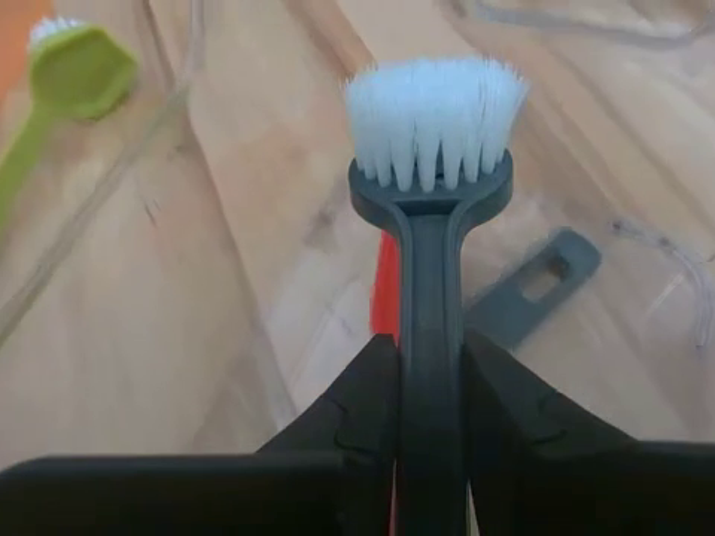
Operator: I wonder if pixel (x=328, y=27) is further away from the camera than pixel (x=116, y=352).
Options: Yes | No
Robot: Yes
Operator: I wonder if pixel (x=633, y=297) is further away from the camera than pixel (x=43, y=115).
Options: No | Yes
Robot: No
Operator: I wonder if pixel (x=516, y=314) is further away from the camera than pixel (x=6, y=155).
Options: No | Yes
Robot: No
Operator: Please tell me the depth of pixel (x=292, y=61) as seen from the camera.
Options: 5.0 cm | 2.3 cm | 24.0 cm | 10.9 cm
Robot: 24.0 cm
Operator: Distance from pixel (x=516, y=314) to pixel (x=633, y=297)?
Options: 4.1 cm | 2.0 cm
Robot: 4.1 cm
